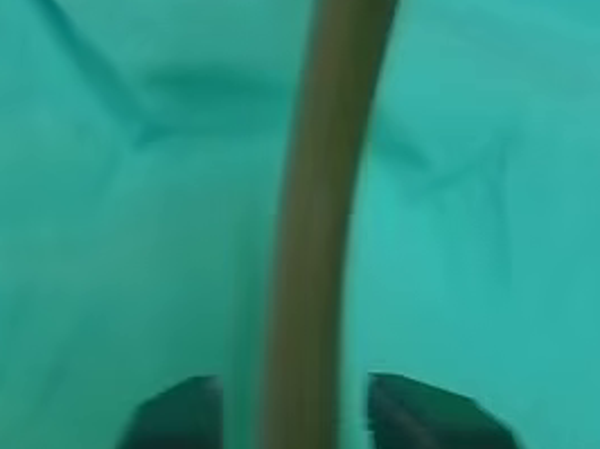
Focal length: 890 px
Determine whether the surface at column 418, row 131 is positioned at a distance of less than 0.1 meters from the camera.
no
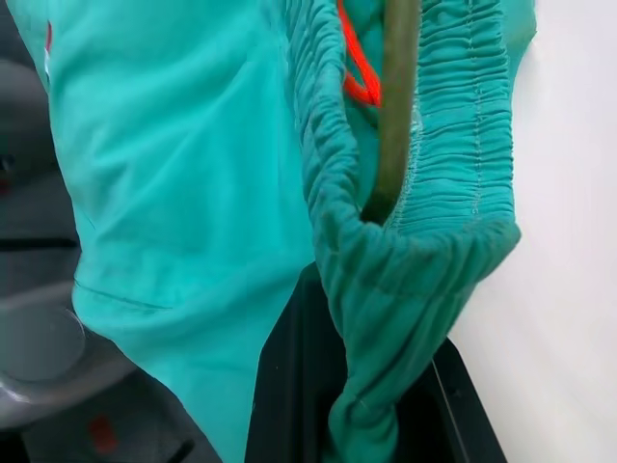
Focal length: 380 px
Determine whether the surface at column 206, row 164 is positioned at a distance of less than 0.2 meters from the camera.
yes
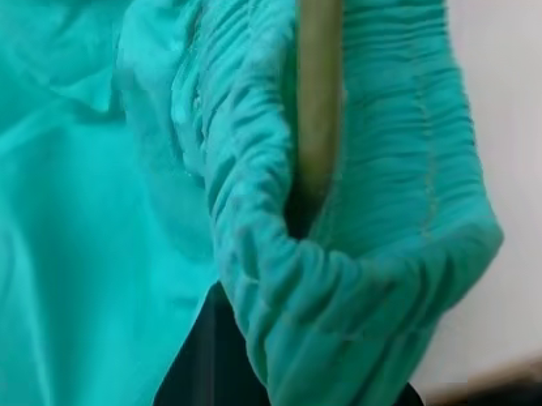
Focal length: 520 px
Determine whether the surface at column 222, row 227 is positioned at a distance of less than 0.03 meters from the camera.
no
